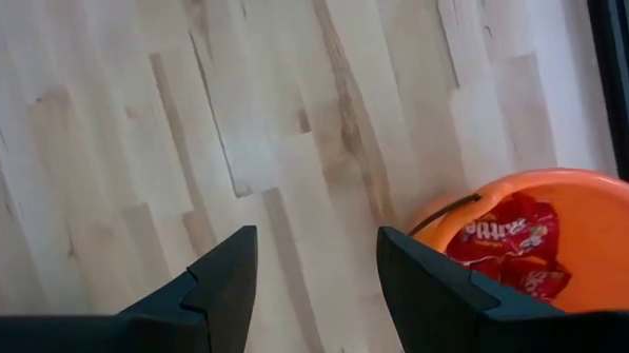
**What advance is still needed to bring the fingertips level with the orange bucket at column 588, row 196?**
about 10.2 cm

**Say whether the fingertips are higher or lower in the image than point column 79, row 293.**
higher

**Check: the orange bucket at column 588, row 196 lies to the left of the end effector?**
no

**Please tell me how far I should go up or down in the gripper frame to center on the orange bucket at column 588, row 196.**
down: 2.4 cm

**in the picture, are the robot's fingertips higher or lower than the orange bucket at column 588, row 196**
lower

